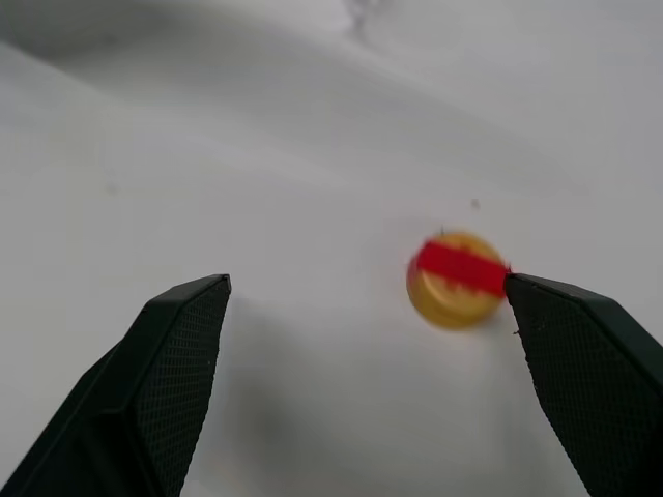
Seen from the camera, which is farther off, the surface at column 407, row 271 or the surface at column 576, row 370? The surface at column 407, row 271
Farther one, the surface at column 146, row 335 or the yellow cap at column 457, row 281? The yellow cap at column 457, row 281
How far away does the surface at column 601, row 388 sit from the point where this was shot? 6.7 centimeters
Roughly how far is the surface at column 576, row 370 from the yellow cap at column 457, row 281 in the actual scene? 4.8 centimeters
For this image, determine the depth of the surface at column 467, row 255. 12.3 centimeters
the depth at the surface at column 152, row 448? 6.1 centimeters
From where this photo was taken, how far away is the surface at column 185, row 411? 7.3 centimeters
